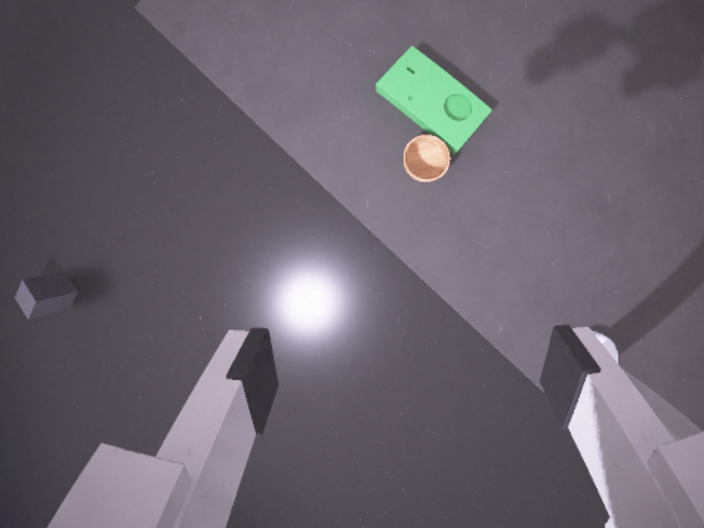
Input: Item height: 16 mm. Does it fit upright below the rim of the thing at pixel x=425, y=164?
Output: Yes.
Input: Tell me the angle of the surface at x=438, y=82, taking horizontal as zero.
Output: 0°.
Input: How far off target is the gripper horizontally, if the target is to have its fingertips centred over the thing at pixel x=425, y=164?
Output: 120 mm.
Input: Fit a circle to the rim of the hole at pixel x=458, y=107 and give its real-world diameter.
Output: 32 mm.
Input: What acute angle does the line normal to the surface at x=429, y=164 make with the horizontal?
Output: 90°.
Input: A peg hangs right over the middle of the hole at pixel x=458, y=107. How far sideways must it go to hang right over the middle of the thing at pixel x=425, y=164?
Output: 70 mm.
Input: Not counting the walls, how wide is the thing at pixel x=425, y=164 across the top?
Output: 48 mm.
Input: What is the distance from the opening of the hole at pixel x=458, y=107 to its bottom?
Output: 9 mm.
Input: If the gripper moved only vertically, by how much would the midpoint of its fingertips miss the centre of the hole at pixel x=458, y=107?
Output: 189 mm.
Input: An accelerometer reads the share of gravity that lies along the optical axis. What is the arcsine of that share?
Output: 82°.
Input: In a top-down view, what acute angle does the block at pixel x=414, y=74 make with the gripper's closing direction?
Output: 40°.
